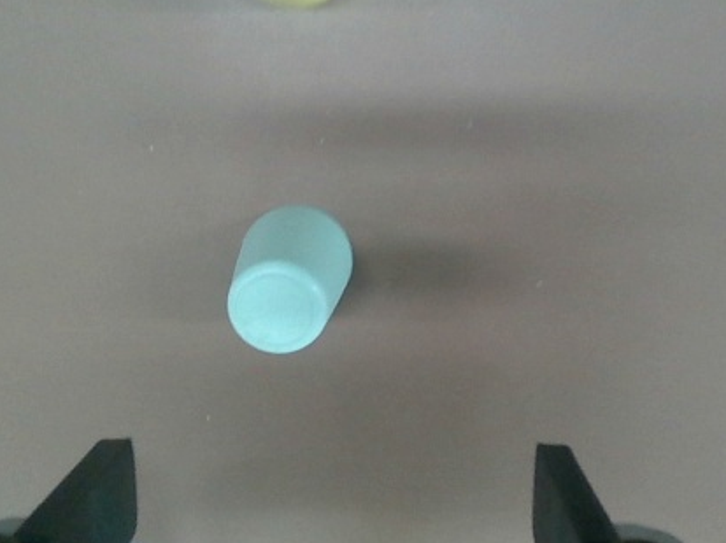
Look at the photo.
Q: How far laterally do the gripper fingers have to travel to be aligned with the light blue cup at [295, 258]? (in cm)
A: Left 3.8 cm.
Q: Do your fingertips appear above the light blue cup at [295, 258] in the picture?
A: No.
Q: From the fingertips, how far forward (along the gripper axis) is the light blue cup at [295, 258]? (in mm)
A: About 220 mm.
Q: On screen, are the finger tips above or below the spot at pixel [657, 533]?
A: Above.
